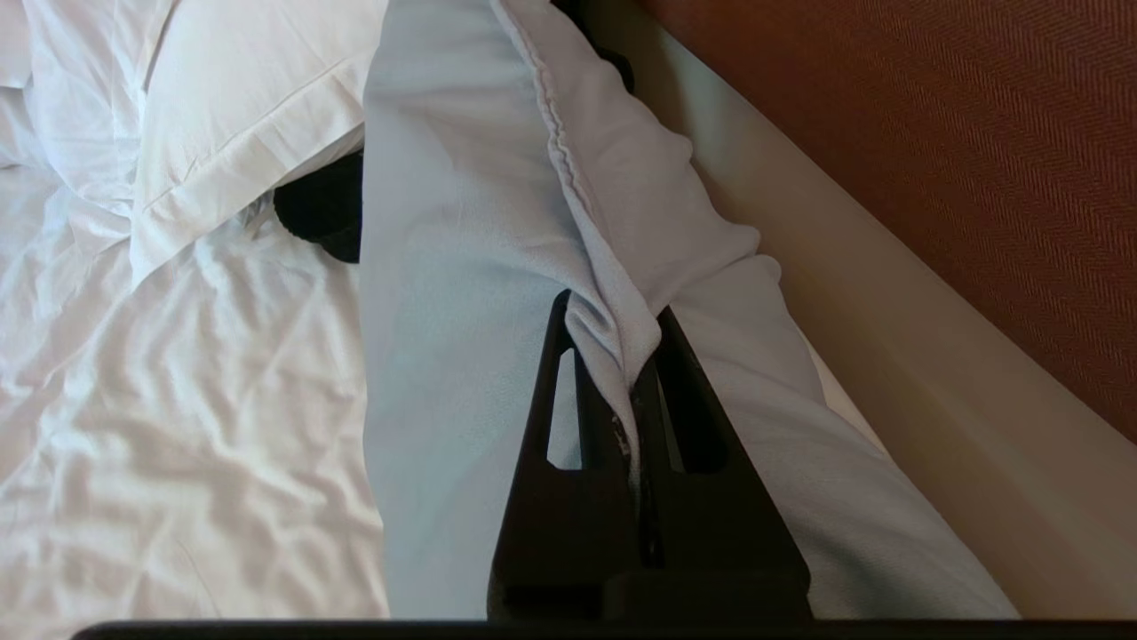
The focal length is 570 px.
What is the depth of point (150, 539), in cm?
46.2
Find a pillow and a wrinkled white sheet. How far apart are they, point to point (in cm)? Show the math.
Pillow: pixel (254, 112), depth ~ 49.4 cm
Wrinkled white sheet: pixel (187, 512), depth ~ 47.4 cm
Difference in the image plane ~ 34.7 cm
Depth difference = 49.4 - 47.4 = 2.0 cm
Straight-line distance = sqrt(difference in the image plane**2 + depth difference**2) = sqrt(34.7**2 + 2.0**2) = 34.8 cm
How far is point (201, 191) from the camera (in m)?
0.51
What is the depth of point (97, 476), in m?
0.49
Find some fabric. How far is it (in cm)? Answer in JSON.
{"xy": [961, 112], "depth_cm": 34.7}
